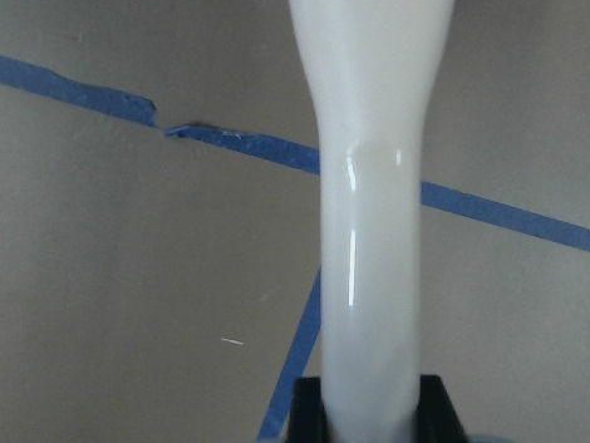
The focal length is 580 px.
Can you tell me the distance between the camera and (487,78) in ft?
0.713

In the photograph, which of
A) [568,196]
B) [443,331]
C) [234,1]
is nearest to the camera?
[234,1]

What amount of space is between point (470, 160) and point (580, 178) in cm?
4.9

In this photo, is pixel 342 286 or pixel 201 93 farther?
pixel 201 93

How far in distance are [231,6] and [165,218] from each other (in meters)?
0.086

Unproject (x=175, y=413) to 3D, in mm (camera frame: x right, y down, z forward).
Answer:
(-55, 88, 274)

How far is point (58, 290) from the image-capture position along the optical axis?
0.245 meters

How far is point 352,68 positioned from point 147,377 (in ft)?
0.623

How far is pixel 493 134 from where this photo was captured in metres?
0.227

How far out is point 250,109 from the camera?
0.716 feet

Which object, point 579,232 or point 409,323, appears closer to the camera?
point 409,323

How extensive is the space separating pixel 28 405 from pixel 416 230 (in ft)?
0.703

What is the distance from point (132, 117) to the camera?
0.217 metres

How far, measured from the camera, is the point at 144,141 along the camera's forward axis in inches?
8.71

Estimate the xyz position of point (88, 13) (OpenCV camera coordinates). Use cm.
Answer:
(-7.1, -7.2, 20.2)

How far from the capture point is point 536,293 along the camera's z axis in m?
0.258

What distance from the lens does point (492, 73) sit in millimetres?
217

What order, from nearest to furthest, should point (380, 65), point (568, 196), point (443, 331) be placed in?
point (380, 65)
point (568, 196)
point (443, 331)

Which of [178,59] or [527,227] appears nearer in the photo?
[178,59]

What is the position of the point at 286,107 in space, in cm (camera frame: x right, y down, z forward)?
(-0.3, -4.3, 21.9)

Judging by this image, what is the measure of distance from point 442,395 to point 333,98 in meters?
0.077

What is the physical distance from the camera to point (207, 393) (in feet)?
0.887

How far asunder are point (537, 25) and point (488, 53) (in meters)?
0.020
